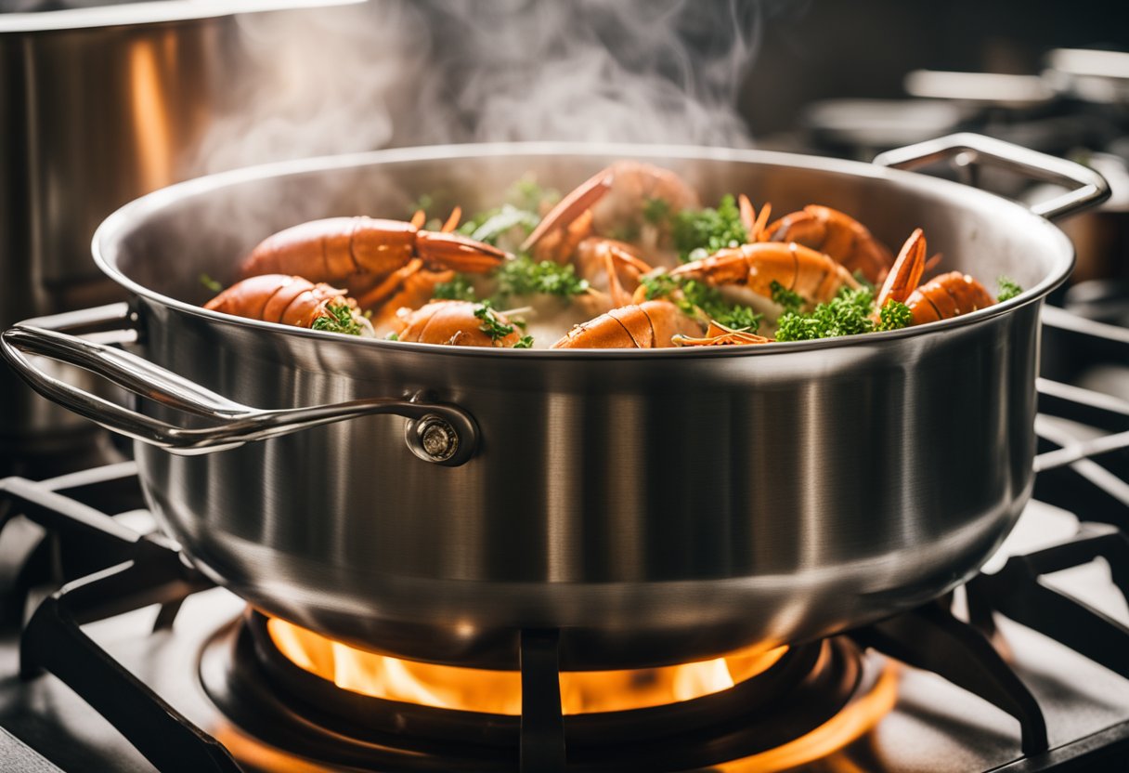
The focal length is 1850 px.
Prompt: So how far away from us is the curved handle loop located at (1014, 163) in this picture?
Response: 0.628 m

